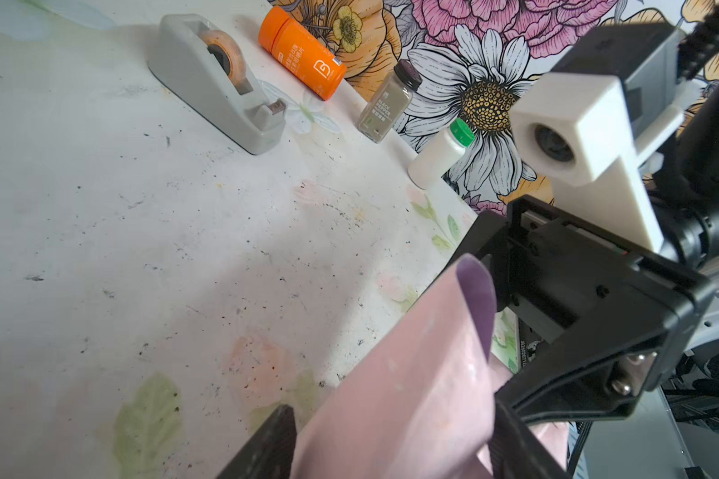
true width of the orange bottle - 5.2cm.
